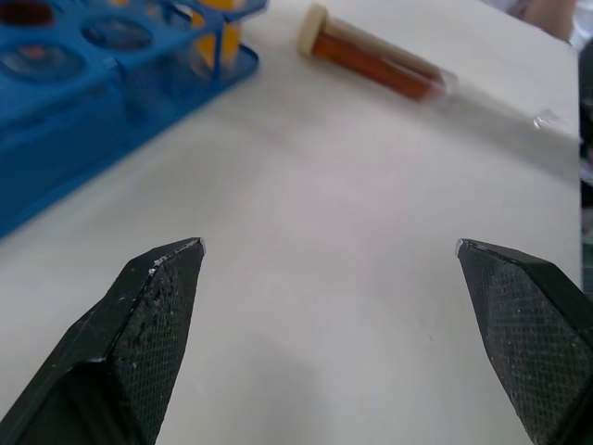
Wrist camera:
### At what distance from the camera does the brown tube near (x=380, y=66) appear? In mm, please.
263

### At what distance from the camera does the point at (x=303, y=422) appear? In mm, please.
122

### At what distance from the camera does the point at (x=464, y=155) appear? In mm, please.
252

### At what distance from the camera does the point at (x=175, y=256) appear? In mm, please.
79

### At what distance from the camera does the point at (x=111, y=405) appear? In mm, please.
57

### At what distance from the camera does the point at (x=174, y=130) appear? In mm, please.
194

